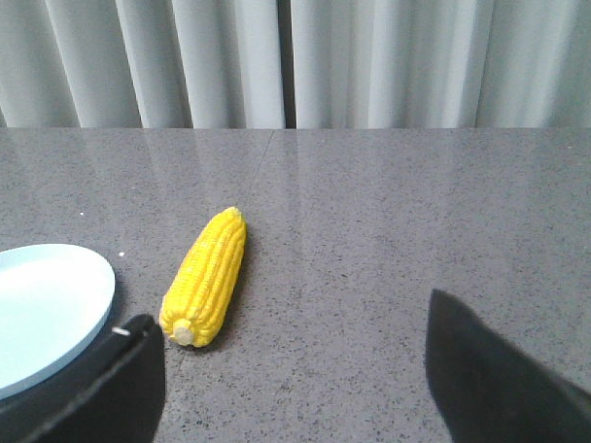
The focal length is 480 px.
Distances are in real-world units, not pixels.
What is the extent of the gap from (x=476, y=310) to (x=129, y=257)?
33.5cm

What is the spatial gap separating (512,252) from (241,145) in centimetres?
40.8

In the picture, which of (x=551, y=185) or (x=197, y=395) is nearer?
(x=197, y=395)

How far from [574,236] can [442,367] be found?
1.492 ft

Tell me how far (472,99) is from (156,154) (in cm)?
47.7

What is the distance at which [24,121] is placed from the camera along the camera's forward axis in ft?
2.688

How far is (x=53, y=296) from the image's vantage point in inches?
17.41

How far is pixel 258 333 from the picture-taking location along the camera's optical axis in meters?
0.397

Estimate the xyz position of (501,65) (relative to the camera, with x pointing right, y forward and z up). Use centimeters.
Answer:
(29.6, 69.6, 22.5)

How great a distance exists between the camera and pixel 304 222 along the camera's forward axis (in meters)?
0.533

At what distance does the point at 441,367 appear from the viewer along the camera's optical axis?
0.355 ft

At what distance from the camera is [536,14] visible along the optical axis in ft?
2.127

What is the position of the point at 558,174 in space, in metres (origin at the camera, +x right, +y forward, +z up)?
(0.322, 0.596, 0.058)

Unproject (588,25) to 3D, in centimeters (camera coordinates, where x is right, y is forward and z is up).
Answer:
(39.5, 65.1, 26.4)

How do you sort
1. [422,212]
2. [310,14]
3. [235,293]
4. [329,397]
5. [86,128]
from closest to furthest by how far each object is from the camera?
[329,397]
[235,293]
[422,212]
[310,14]
[86,128]

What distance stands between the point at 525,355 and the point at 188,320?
0.990 ft

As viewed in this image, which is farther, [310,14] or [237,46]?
[237,46]

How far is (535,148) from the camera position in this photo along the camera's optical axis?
2.163 feet

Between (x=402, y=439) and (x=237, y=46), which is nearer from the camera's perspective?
(x=402, y=439)

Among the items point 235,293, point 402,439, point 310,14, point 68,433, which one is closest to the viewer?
point 68,433

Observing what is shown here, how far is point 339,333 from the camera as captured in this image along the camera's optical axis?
39.3 centimetres

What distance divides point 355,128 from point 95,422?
0.708m

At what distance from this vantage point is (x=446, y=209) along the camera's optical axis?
542 millimetres
